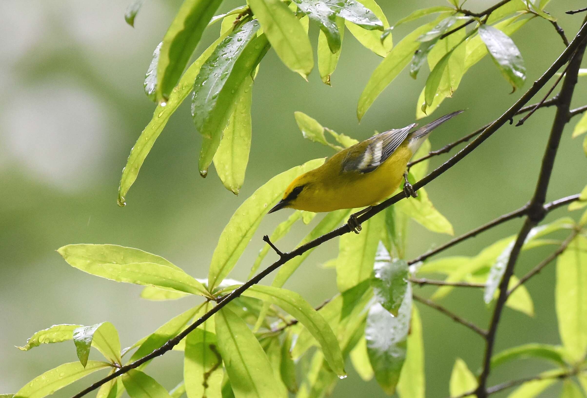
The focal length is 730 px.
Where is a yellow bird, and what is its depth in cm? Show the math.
Pixel: (358, 173)
Edge pixels: (269, 212), (461, 112)
Span in pixels = √((461 - 269)² + (212 - 112)²) = 216 px
Real span ≈ 12.2 cm
Depth = focal length · real span / span in pixels = 730 · 12.2 / 216 = 41.2 cm
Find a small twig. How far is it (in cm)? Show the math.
Pixel: (451, 315)
Edge pixels: (412, 294), (486, 335)
Span in pixels = √((486 - 412)² + (335 - 294)²) = 85 px
Real span ≈ 5.0 cm
Depth = focal length · real span / span in pixels = 730 · 5.0 / 85 = 42.9 cm
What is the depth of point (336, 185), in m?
0.411
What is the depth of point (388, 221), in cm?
39.9
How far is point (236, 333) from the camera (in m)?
0.332
